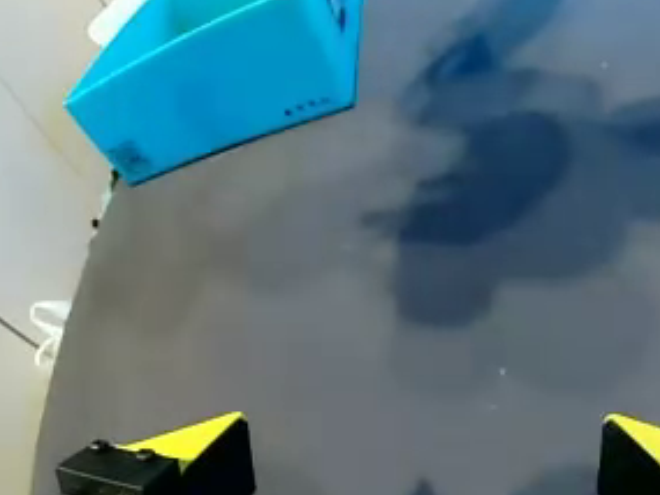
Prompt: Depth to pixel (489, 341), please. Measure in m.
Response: roughly 0.276 meters

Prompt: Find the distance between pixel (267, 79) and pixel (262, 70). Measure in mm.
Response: roughly 11 millimeters

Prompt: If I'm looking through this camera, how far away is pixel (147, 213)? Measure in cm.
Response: roughly 52.4 centimeters

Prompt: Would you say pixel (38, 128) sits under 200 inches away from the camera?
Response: yep

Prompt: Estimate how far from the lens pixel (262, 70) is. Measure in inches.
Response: roughly 17.4 inches

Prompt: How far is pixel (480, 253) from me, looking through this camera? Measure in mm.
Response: roughly 314 millimeters

